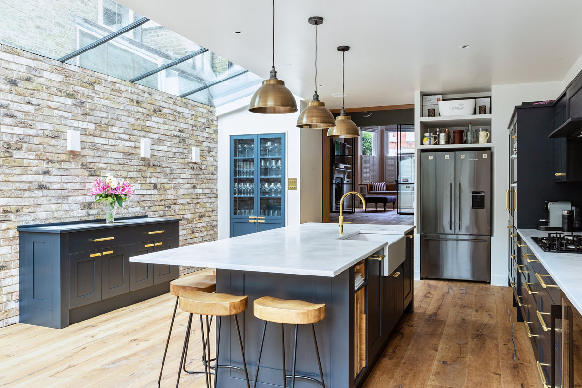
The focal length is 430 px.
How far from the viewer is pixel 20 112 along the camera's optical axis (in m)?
3.95

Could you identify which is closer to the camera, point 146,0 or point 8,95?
point 146,0

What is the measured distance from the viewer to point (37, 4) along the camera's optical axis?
3.93 m

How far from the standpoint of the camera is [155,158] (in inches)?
219

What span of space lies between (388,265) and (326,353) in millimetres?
937

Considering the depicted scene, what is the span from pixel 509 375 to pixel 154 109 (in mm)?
4759

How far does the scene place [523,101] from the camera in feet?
18.5

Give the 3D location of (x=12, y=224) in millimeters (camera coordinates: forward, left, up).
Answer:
(3895, 2501, -277)

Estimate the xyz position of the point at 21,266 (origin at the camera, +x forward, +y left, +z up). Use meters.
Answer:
(3.95, 2.46, -0.66)

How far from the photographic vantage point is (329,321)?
240 cm

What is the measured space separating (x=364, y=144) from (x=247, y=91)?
10.0 meters

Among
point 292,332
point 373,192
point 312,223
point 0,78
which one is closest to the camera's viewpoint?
point 292,332

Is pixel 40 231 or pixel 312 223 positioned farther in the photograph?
pixel 312 223

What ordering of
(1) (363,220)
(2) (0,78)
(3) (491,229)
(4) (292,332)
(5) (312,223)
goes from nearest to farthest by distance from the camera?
(4) (292,332) < (2) (0,78) < (5) (312,223) < (3) (491,229) < (1) (363,220)

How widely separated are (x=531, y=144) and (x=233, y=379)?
11.5ft

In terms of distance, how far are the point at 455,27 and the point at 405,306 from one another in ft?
8.31

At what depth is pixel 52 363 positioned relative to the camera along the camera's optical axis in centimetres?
309

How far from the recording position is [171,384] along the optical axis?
274 centimetres

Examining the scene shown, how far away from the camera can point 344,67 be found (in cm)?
488

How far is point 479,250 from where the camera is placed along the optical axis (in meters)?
5.89

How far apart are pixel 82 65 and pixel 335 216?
6556 millimetres

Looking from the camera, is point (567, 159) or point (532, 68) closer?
point (567, 159)

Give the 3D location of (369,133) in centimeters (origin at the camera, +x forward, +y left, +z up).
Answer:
(1603, -290, 225)
